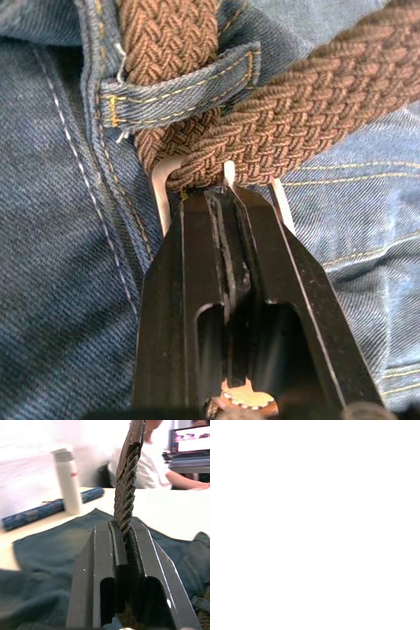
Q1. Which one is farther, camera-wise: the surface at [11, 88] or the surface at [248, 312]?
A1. The surface at [11, 88]

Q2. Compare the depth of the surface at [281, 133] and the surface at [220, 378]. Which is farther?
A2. The surface at [281, 133]

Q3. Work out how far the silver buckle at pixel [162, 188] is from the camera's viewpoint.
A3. Approximately 9.8 centimeters

